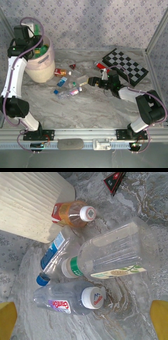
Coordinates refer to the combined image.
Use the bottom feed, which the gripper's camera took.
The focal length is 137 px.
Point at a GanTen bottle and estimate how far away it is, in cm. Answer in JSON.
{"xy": [69, 301], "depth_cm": 20.6}
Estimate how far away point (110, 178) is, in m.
0.294
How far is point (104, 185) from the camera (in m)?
0.317
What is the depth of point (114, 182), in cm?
27.9
